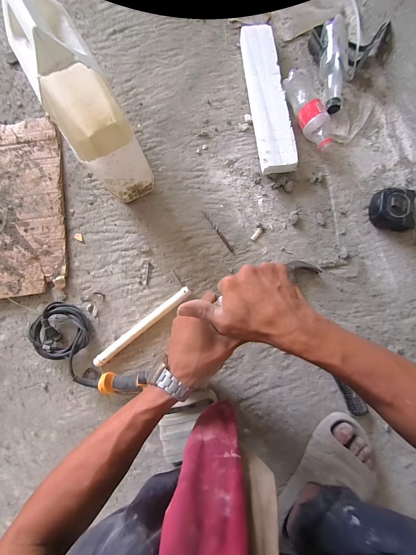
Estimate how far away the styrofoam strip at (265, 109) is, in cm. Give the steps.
Endpoints: (254, 25), (281, 173)
Physical size ≈ 34.6 cm
Size in the image = √((281 - 254)² + (173 - 25)²) = 150 px
Focal length ≈ 230 px
Distance = focal length × physical size / size in the image = 230 × 34.6 / 150 = 53.1 cm
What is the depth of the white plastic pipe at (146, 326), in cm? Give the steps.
Endpoints: (94, 365), (188, 289)
Physical size ≈ 25.2 cm
Size in the image = √((188 - 94)² + (365 - 289)²) = 121 px
Distance = focal length × physical size / size in the image = 230 × 25.2 / 121 = 47.9 cm
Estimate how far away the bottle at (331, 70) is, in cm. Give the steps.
Endpoints: (334, 17), (334, 113)
Physical size ≈ 21.9 cm
Size in the image = 113 - 17 = 96 px
Distance = focal length × physical size / size in the image = 230 × 21.9 / 96 = 52.5 cm
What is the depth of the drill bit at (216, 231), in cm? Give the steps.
Endpoints: (202, 210), (234, 253)
Physical size ≈ 11.9 cm
Size in the image = √((234 - 202)² + (253 - 210)²) = 54 px
Distance = focal length × physical size / size in the image = 230 × 11.9 / 54 = 50.7 cm
